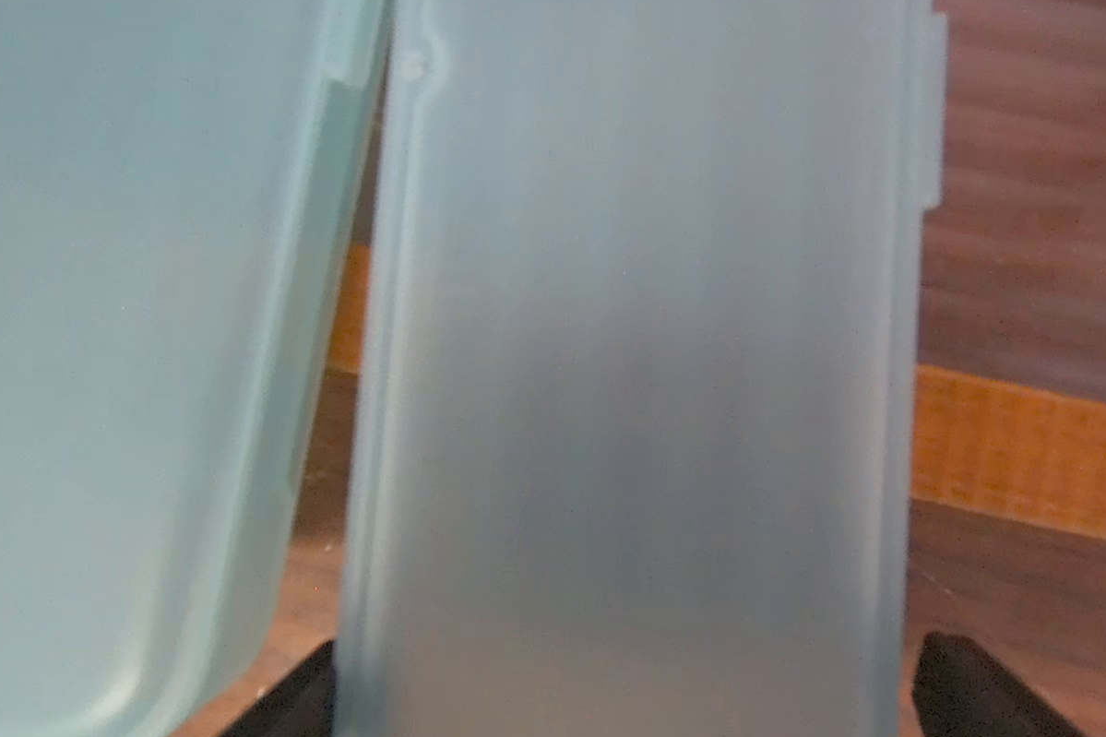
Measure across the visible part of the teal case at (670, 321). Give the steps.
Actual size ≈ 7.6 cm
Edges: (370, 299), (915, 340)
Size in the image = √((915 − 370)² + (340 − 299)²) = 547 px
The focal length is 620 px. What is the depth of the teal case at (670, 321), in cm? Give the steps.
Depth = focal length × actual size / size in the image = 620 × 7.6 / 547 = 8.6 cm
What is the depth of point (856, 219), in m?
0.09
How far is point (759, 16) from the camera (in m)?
0.09
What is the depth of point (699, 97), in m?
0.09
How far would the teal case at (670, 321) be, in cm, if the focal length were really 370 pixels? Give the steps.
Depth = focal length × actual size / size in the image = 370 × 7.6 / 547 = 5.1 cm
